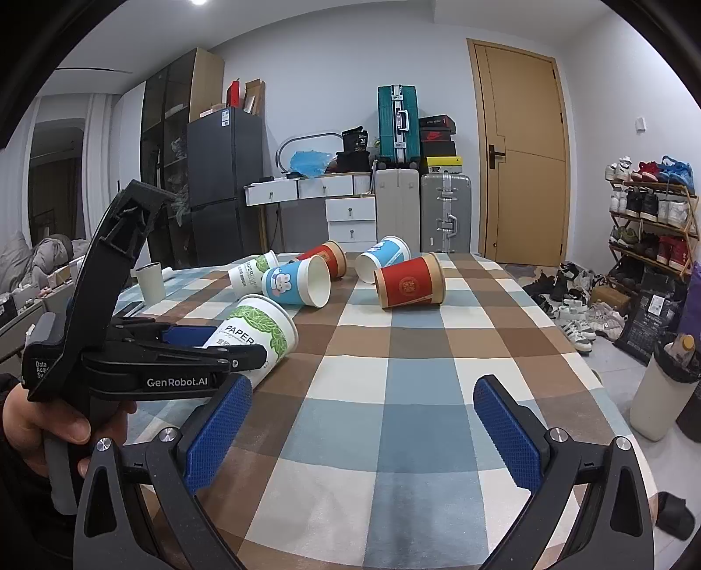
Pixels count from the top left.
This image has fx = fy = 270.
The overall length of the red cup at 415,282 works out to 94 millimeters.
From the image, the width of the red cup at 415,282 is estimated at 60 millimeters.
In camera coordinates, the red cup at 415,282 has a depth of 360 millimeters.
